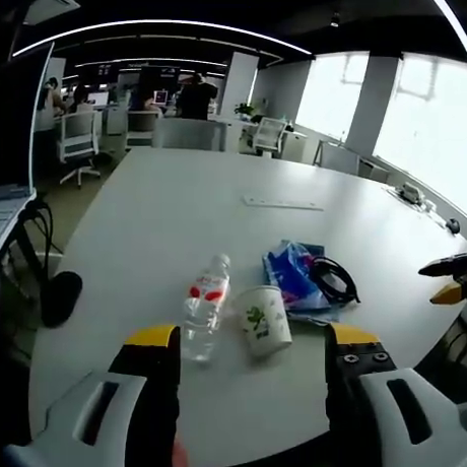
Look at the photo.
width (the paper cup) (cm): 6
the paper cup vs the blue plastic packet closest: paper cup
real distance the white table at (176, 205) to the flat white strip at (283, 203) (cm): 33
which nearer the white table vs the flat white strip: white table
